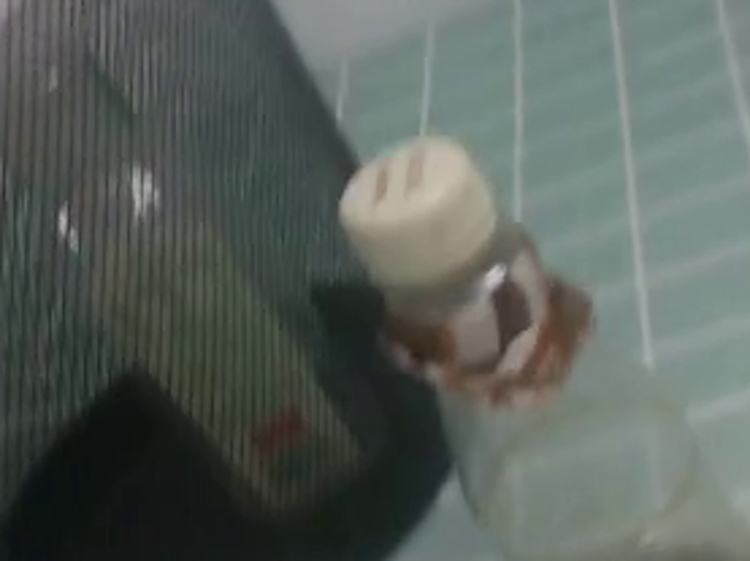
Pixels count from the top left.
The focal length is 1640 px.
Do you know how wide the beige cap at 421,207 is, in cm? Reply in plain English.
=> Measured across, the beige cap at 421,207 comes to 3.3 cm.
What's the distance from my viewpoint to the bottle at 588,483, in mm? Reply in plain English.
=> The camera is separated from the bottle at 588,483 by 398 mm.
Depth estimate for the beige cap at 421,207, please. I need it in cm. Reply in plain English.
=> The camera is separated from the beige cap at 421,207 by 36.2 cm.
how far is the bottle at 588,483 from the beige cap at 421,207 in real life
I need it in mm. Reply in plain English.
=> The direct distance between the beige cap at 421,207 and the bottle at 588,483 works out to 86 mm.
